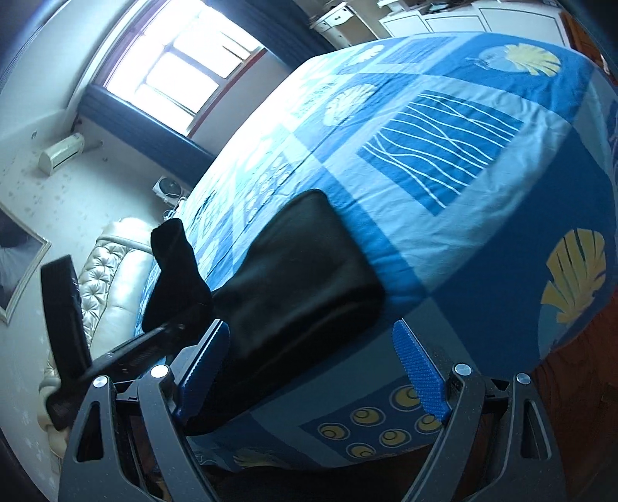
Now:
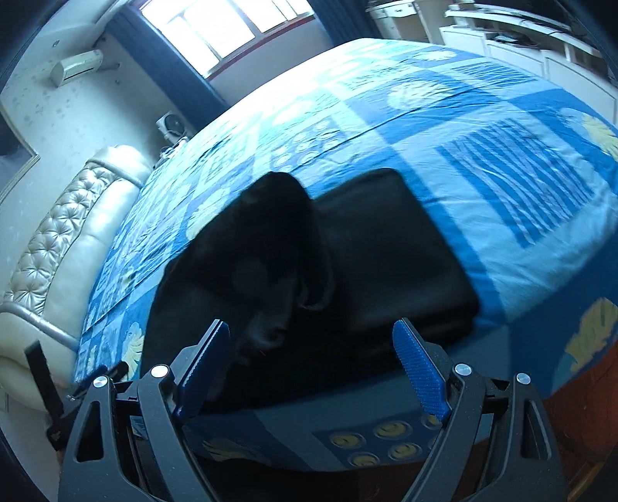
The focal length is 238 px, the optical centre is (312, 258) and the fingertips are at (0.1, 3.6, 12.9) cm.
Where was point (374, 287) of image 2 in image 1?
[294, 293]
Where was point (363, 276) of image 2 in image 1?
[287, 286]
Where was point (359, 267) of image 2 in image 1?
[285, 280]
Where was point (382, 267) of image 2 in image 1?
[298, 276]
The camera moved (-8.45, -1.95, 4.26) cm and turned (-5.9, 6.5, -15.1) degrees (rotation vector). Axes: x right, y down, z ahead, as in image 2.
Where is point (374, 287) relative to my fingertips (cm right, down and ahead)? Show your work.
Same point in image 1: (294, 293)
Lens distortion: small
Corrected for the turn = (294, 293) rotated by (5.9, -6.5, 15.1) degrees = (262, 259)
Parallax in x = 262 - 374 = -112 px
Pixels from centre = 262 - 312 = -50 px
Depth = (focal length * move right - pixels from centre * move ahead) / parallax = (238 * (-8.45) - (-50) * 4.26) / (-112) = (-2011.1 - (-213)) / (-112) = -1798.1 / (-112) = 16.1 cm
Right of the camera = (x - centre x) * depth / focal length = (374 - 312) * 16.1 / 238 = 4.2 cm
Down from the camera = (y - centre y) * depth / focal length = (287 - 258) * 16.1 / 238 = 2.0 cm
Offset = (right, down, depth) - fingertips = (4.2, 2.0, 16.1) - (0.1, 3.6, 12.9) = (4.1, -1.6, 3.2) cm
Between the fingers? no
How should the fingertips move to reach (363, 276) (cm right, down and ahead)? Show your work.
Same point in image 1: (287, 286)
Lens distortion: small
Corrected for the turn = (287, 286) rotated by (5.9, -6.5, 15.1) degrees = (256, 251)
Parallax in x = 256 - 363 = -107 px
Pixels from centre = 256 - 312 = -56 px
Depth = (focal length * move right - pixels from centre * move ahead) / parallax = (238 * (-8.45) - (-56) * 4.26) / (-107) = (-2011.1 - (-238.56)) / (-107) = -1772.54 / (-107) = 16.6 cm
Right of the camera = (x - centre x) * depth / focal length = (363 - 312) * 16.6 / 238 = 3.6 cm
Down from the camera = (y - centre y) * depth / focal length = (276 - 258) * 16.6 / 238 = 1.3 cm
Offset = (right, down, depth) - fingertips = (3.6, 1.3, 16.6) - (0.1, 3.6, 12.9) = (3.5, -2.3, 3.7) cm
Between the fingers? no
